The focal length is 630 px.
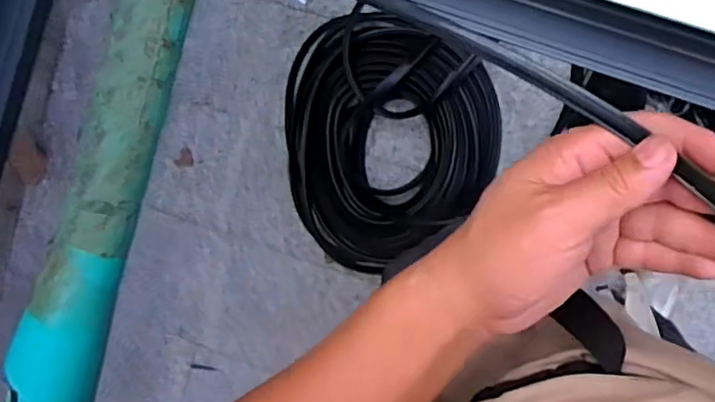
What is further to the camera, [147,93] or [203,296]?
[203,296]

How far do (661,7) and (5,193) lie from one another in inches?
17.41

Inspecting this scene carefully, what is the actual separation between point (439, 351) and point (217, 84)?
1323 mm

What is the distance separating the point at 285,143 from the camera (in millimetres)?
1532

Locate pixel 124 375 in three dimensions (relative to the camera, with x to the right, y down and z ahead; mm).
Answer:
(-553, 414, 1612)

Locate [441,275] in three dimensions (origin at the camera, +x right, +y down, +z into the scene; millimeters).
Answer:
(44, 38, 325)

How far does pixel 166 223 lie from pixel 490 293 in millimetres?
1375

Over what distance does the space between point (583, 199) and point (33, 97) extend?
0.383m

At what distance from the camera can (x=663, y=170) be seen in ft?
0.908

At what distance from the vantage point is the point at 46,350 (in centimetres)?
47.2

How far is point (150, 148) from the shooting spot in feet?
1.533

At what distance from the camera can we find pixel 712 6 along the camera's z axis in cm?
26.1

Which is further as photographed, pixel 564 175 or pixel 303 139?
pixel 303 139

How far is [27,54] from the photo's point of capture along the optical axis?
1.486 feet

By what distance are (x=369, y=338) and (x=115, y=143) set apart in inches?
8.98

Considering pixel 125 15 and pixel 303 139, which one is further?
pixel 303 139

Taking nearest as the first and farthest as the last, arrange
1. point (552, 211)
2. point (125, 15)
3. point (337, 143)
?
point (552, 211) < point (125, 15) < point (337, 143)

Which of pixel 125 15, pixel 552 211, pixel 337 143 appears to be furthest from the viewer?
pixel 337 143

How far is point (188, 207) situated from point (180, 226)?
0.166 feet

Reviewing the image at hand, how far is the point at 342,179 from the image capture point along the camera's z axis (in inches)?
56.32

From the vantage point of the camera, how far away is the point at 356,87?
4.502 ft

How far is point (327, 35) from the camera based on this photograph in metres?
1.416

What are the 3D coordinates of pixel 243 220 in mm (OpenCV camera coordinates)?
(-273, 44, 1579)
